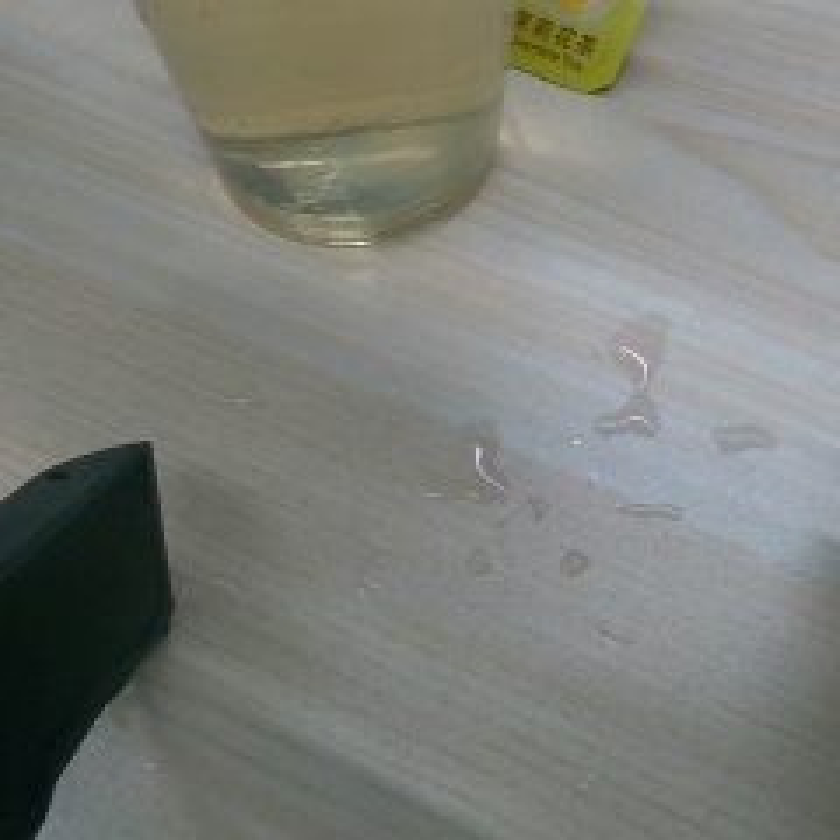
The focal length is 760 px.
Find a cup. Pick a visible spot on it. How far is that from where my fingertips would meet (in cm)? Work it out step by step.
Where the fingertips would meet: pixel (520, 463), depth ≈ 11.2 cm
Cup: pixel (330, 113), depth ≈ 10.5 cm
Forward = object depth - fingertip depth = 10.5 - 11.2 = -0.7 cm
Right of the fingertips ≈ -2.7 cm
Down from the fingertips ≈ -4.9 cm
Distance = √(forward² + right² + down²) = √((-0.7)² + (-2.7)² + (-4.9)²) = 5.6 cm
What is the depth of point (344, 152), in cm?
11.1
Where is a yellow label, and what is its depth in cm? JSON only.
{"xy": [572, 40], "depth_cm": 13.6}
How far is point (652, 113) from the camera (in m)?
0.14
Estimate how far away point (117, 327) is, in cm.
11.9
